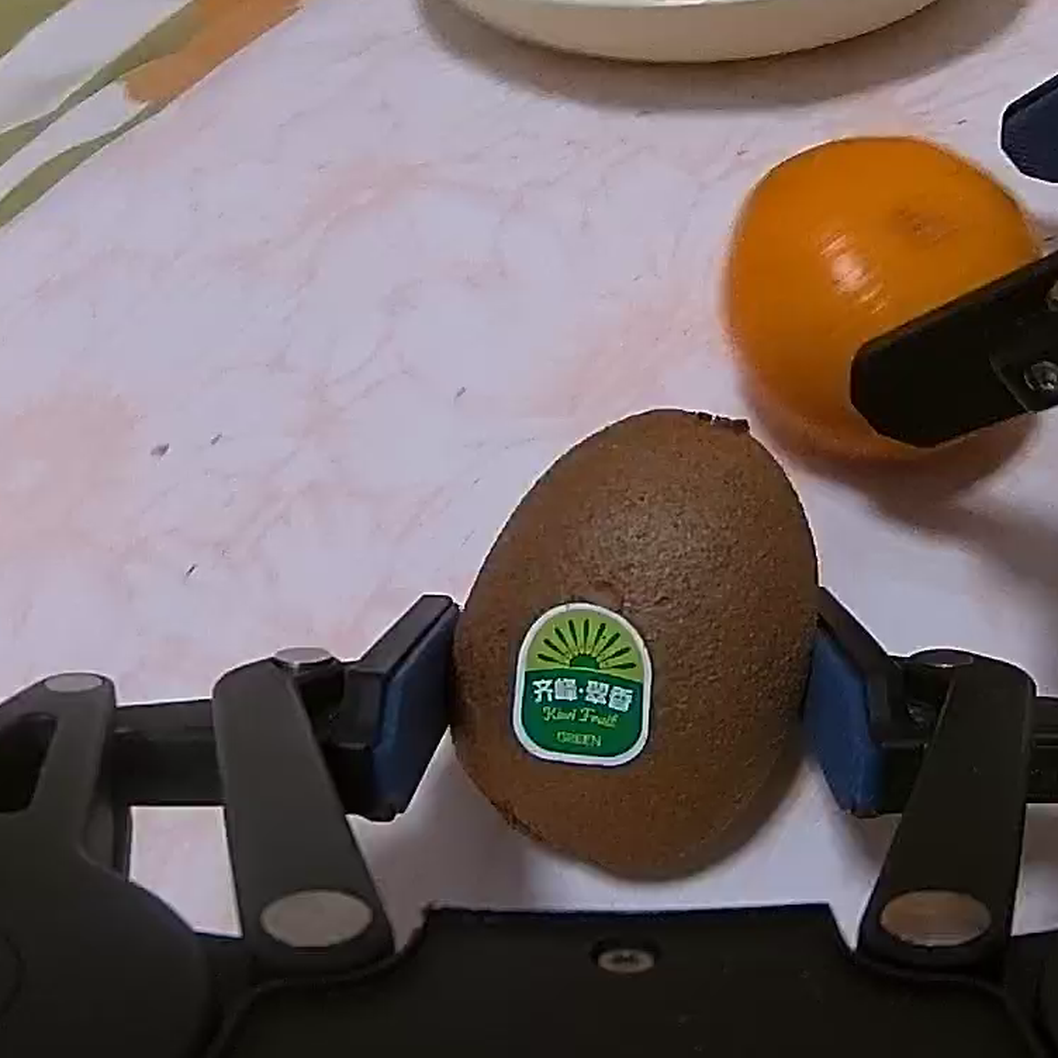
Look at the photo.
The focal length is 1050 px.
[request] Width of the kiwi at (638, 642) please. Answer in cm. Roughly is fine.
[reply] Roughly 5 centimeters.
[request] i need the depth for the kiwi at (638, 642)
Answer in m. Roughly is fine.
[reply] It's 0.12 meters away.
